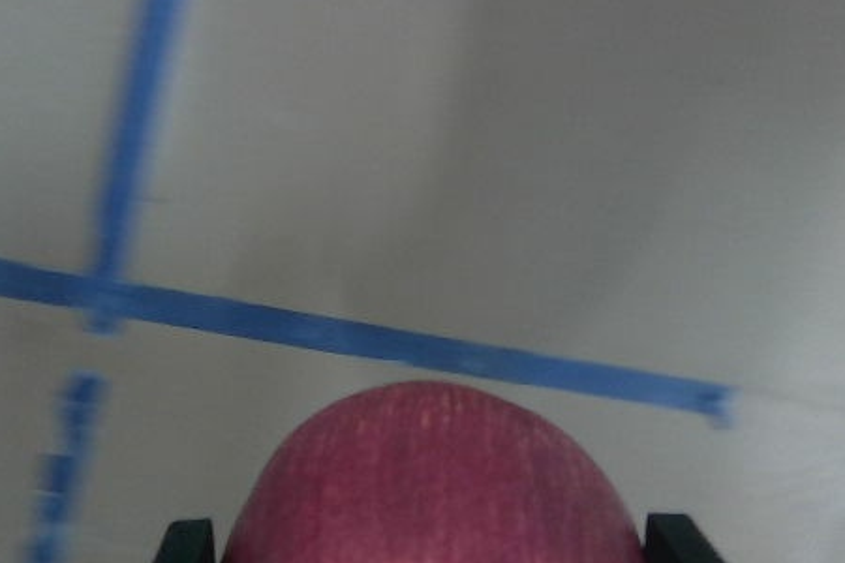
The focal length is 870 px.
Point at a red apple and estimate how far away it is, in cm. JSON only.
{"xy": [430, 535], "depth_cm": 12.3}
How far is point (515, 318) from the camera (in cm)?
24.8
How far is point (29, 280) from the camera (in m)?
0.225
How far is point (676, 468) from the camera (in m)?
0.269
